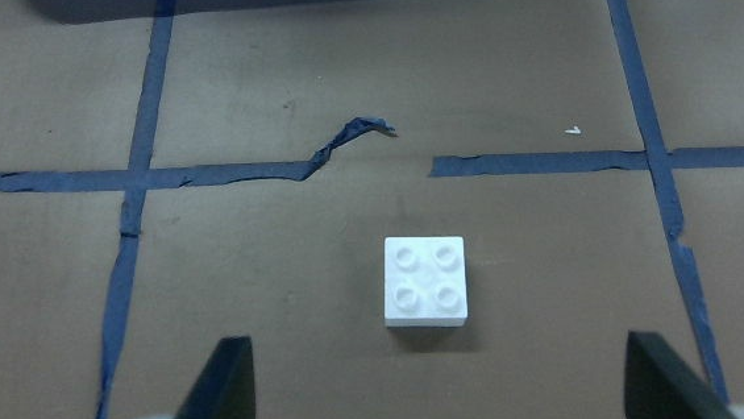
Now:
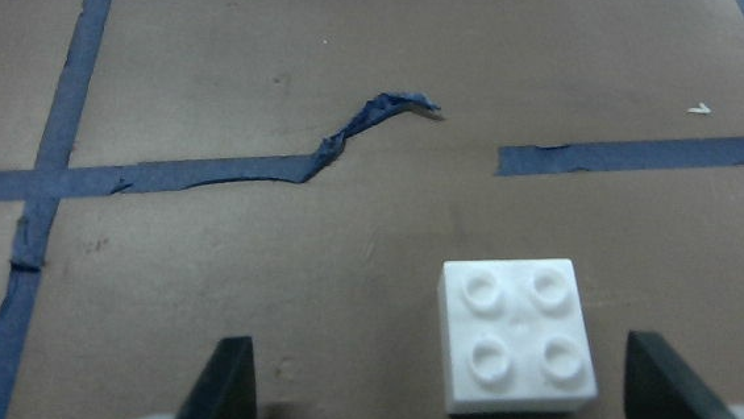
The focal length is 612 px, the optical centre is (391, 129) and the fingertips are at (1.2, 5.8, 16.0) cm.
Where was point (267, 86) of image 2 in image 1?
[279, 110]
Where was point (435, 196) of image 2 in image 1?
[388, 191]
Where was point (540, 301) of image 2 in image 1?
[439, 263]
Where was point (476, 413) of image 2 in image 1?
[398, 326]
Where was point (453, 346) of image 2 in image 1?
[386, 288]
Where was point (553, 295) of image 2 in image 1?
[447, 259]
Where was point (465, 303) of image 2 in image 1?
[395, 263]
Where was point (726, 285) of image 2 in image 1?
[567, 251]
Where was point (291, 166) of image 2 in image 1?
[295, 169]
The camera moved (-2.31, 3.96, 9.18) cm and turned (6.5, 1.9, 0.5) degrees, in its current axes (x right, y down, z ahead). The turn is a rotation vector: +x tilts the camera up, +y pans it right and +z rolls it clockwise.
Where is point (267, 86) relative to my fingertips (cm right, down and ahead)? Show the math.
Same point in image 1: (279, 110)
Lens distortion: small
Without the rotation = (279, 110) rotated by (-6.5, -1.9, -0.5) degrees = (258, 181)
Shift in y = 181 - 86 = 95 px
Pixels from centre = 181 - 129 = 52 px
Depth = (focal length * move down - pixels from centre * move ahead) / shift = (612 * 3.96 - 52 * 9.18) / 95 = (2423.52 - 477.36) / 95 = 1946.16 / 95 = 20.5 cm
Right of the camera = (x - centre x) * depth / focal length = (267 - 391) * 20.5 / 612 = -4.2 cm
Down from the camera = (y - centre y) * depth / focal length = (86 - 129) * 20.5 / 612 = -1.4 cm
From the fingertips = (right, down, depth) - fingertips = (-4.2, -1.4, 20.5) - (1.2, 5.8, 16.0) = (-5.4, -7.2, 4.5) cm
Would closing now pinch that exact spot? no
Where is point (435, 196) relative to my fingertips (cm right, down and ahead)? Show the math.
Same point in image 1: (388, 191)
Lens distortion: small
Without the rotation = (388, 191) rotated by (-6.5, -1.9, -0.5) degrees = (368, 262)
Shift in x = 368 - 435 = -67 px
Pixels from centre = 368 - 391 = -23 px
Depth = (focal length * move right - pixels from centre * move ahead) / shift = (612 * (-2.31) - (-23) * 9.18) / (-67) = (-1413.72 - (-211.14)) / (-67) = -1202.58 / (-67) = 17.9 cm
Right of the camera = (x - centre x) * depth / focal length = (435 - 391) * 17.9 / 612 = 1.3 cm
Down from the camera = (y - centre y) * depth / focal length = (196 - 129) * 17.9 / 612 = 2.0 cm
From the fingertips = (right, down, depth) - fingertips = (1.3, 2.0, 17.9) - (1.2, 5.8, 16.0) = (0.1, -3.8, 1.9) cm
Would closing now pinch that exact spot? no
